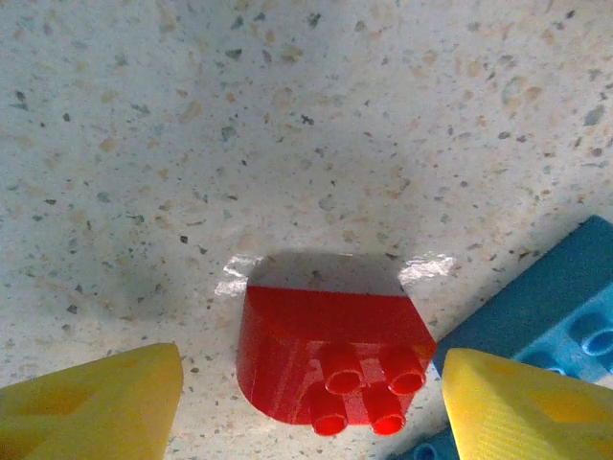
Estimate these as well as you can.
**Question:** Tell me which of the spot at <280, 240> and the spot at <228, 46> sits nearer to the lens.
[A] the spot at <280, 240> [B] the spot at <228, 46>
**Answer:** B

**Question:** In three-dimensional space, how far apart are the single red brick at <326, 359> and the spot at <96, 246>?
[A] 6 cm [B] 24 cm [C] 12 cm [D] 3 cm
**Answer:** A

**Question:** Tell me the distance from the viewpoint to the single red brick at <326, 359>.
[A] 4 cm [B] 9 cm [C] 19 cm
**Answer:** B

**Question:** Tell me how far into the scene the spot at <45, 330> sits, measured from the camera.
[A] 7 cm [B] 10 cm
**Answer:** B

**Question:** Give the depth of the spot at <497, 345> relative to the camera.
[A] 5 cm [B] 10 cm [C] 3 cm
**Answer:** B

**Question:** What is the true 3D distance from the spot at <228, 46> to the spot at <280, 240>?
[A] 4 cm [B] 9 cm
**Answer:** A

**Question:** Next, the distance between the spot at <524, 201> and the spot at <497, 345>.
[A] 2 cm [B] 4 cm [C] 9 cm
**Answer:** B

